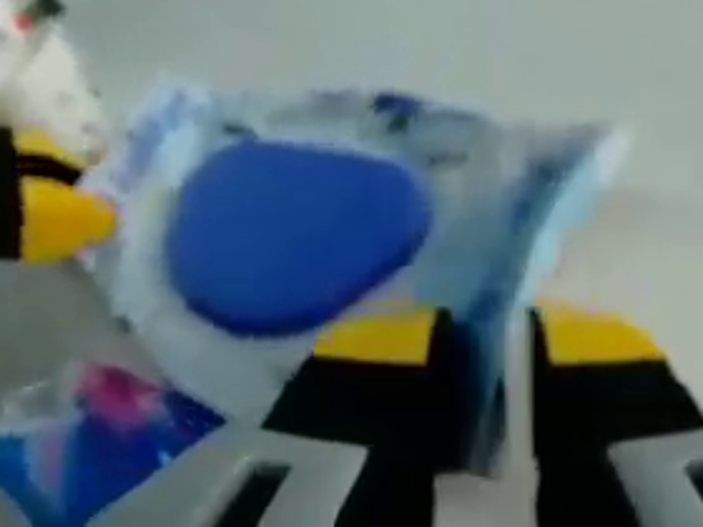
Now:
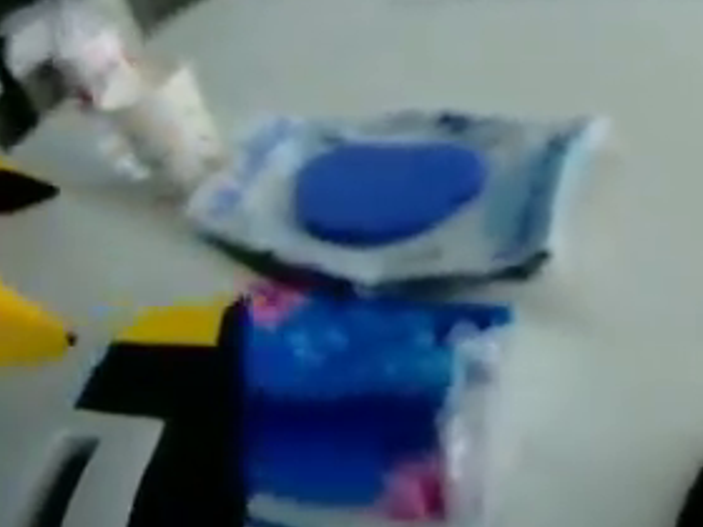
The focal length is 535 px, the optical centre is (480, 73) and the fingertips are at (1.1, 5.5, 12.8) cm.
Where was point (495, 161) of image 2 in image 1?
[445, 200]
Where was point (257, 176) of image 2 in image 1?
[140, 183]
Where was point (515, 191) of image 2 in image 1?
[470, 263]
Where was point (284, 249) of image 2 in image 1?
[142, 322]
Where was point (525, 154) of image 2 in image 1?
[494, 191]
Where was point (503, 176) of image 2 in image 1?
[454, 231]
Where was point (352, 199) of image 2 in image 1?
[240, 252]
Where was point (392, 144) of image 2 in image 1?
[309, 147]
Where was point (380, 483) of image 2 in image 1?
out of view
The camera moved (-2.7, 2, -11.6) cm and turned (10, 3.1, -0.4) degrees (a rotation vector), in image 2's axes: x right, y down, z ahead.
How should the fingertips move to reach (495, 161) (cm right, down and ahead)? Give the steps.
Match in image 1: (445, 200)
Lens distortion: small
Corrected for the turn = (445, 200) rotated by (-10, -3.1, 0.4) degrees = (411, 305)
Disparity in y = 305 − 161 = 144 px
Pixels from centre = 305 − 73 = 232 px
Depth = (focal length × move down − pixels from centre × move ahead) ÷ disparity = (535 × 2 − 232 × (-11.6)) ÷ 144 = (1070 − (-2691.2)) ÷ 144 = 3761.2 ÷ 144 = 26.1 cm
Right of the camera = (x − centre x) × depth ÷ focal length = (495 − 480) × 26.1 ÷ 535 = 0.7 cm
Down from the camera = (y − centre y) × depth ÷ focal length = (161 − 73) × 26.1 ÷ 535 = 4.3 cm
From the fingertips = (right, down, depth) − fingertips = (0.7, 4.3, 26.1) − (1.1, 5.5, 12.8) = (-0.4, -1.2, 13.3) cm
Between the fingers? no
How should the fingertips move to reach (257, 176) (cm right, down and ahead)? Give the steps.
Match in image 1: (140, 183)
Lens distortion: too large to triangulate
Depth ≈ 29.4 cm
Right of the camera ≈ -13.3 cm
Down from the camera ≈ 6.1 cm
From the fingertips = (right, down, depth) − fingertips = (-13.3, 6.1, 29.4) − (1.1, 5.5, 12.8) = (-14.4, 0.6, 16.6) cm
Between the fingers? no
